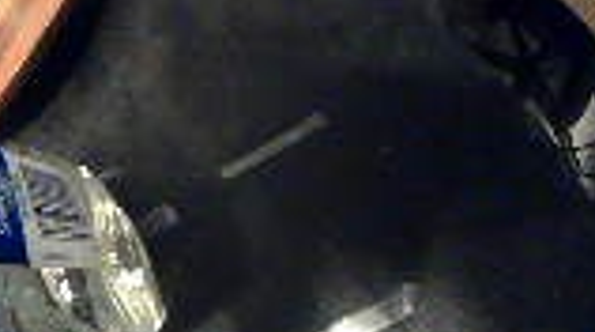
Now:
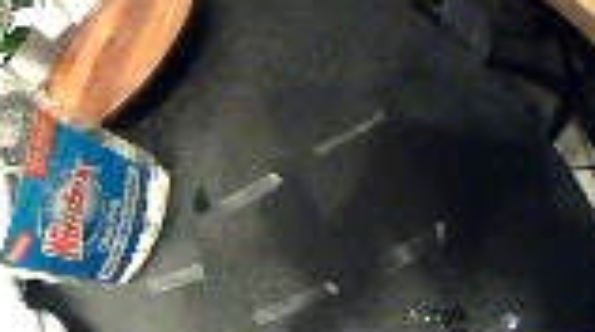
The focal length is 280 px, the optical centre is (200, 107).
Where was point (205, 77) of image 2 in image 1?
[101, 67]
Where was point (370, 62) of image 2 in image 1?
[311, 35]
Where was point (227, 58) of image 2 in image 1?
[128, 41]
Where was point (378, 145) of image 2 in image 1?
[326, 155]
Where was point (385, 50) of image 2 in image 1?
[331, 20]
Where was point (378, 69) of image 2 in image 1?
[322, 45]
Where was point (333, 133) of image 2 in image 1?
[260, 140]
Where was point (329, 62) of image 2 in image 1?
[254, 38]
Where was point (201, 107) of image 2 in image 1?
[93, 107]
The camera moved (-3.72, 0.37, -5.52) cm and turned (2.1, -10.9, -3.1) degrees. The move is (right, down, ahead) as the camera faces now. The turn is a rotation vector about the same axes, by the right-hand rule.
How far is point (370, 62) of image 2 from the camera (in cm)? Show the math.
Match in image 1: (311, 35)
Lens distortion: too large to triangulate
Depth ≈ 17.8 cm
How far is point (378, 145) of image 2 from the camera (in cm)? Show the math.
Match in image 1: (326, 155)
Lens distortion: too large to triangulate
Depth ≈ 15.1 cm
